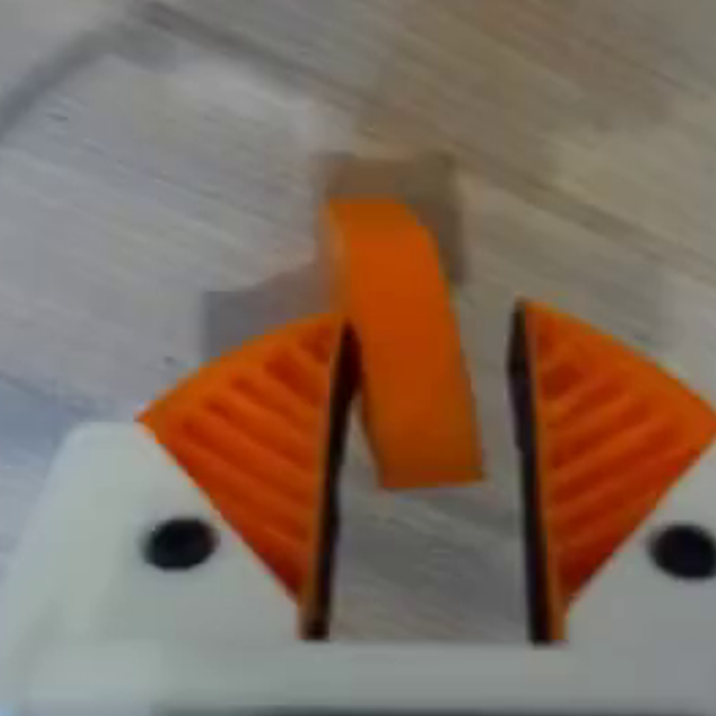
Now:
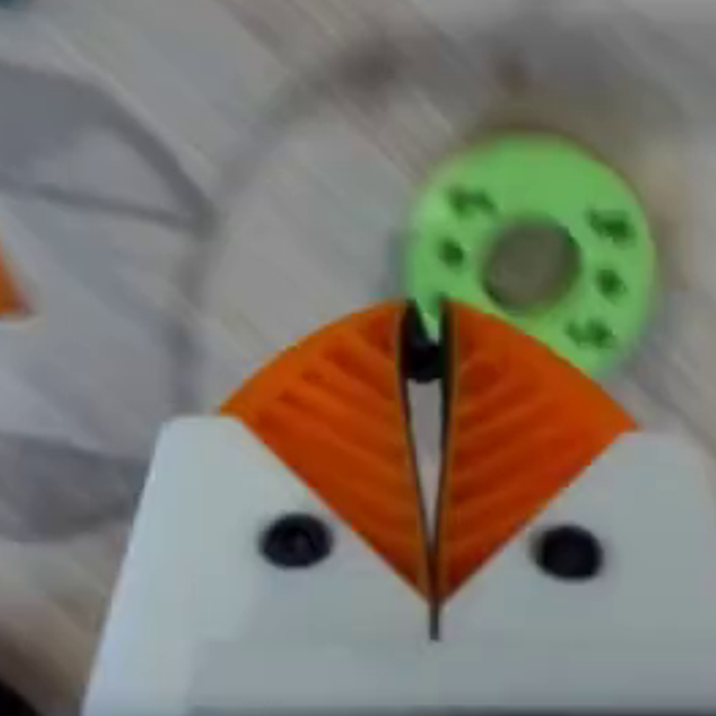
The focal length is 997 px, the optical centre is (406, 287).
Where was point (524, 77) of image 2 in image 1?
out of view
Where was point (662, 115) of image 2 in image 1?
out of view
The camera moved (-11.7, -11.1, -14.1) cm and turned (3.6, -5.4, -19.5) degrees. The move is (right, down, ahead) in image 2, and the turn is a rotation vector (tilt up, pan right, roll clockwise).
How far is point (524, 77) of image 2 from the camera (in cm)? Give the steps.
Same point in image 1: out of view, so can't triangulate
Depth by eye: about 36.1 cm
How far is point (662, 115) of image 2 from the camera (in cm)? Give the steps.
Same point in image 1: out of view, so can't triangulate
Depth by eye: about 36.3 cm
